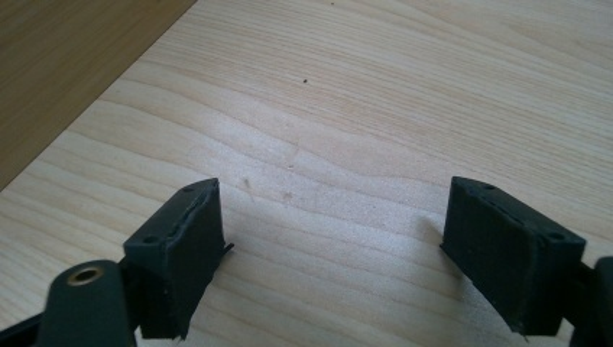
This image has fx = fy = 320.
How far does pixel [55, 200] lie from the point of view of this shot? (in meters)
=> 0.111
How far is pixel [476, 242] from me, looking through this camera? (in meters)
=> 0.075
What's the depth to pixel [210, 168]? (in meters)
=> 0.118
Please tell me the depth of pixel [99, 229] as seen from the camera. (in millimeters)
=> 106
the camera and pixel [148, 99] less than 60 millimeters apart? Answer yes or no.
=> No.
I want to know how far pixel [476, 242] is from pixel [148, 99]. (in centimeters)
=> 13.4
